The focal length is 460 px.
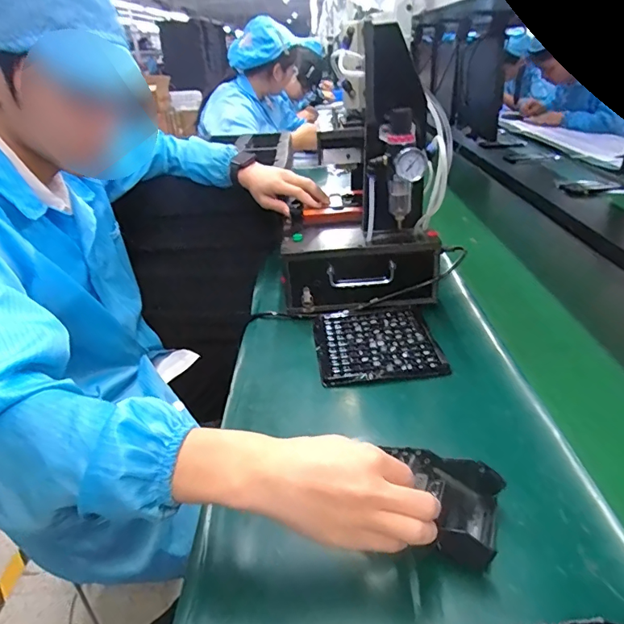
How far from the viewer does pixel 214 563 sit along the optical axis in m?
0.380

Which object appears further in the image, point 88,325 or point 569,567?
point 88,325

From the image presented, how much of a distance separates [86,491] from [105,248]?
57.2 cm

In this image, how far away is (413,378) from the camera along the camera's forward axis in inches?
22.40

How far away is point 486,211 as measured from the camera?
170.7cm

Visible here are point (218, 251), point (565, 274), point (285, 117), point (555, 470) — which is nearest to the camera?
point (555, 470)

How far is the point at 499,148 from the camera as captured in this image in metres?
1.702

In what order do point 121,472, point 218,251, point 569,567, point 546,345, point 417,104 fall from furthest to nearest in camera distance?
point 218,251 > point 546,345 > point 417,104 > point 569,567 > point 121,472

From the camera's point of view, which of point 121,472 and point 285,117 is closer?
point 121,472

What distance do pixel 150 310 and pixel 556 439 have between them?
2.914ft

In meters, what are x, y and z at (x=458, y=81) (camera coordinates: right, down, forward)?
(0.572, -0.903, 1.787)

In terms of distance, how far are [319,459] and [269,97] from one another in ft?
5.333

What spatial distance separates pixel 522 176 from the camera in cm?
153.6

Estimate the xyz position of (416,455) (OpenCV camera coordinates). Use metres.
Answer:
(0.096, 0.132, 0.419)

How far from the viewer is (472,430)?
1.644 feet

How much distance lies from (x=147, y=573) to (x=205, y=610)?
378 mm

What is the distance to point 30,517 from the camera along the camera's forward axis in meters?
0.360

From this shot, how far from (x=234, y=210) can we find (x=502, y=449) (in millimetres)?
723

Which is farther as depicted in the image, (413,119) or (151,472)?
(413,119)

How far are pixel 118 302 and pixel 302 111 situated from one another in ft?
7.062

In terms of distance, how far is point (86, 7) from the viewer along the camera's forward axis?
0.537 meters

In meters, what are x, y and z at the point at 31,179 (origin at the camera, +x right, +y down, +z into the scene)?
(-0.373, -0.176, 0.608)

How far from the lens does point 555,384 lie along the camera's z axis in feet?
2.085
